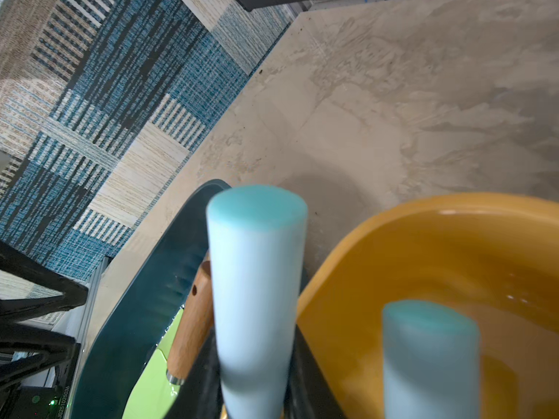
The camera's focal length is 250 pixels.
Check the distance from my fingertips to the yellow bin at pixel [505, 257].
99 millimeters.
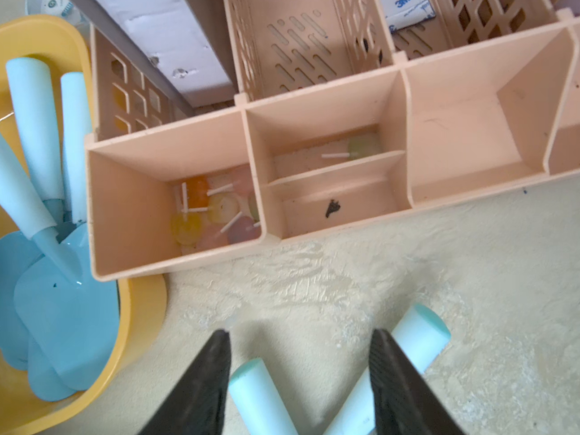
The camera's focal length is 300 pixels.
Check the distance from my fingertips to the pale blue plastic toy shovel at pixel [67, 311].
186 millimeters.
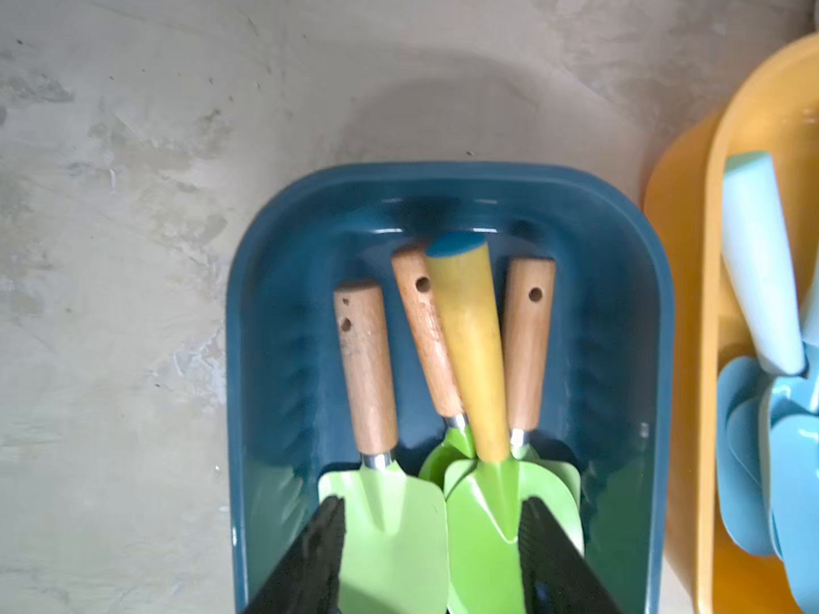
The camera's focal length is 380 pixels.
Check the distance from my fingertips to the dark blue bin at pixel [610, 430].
109 millimeters.
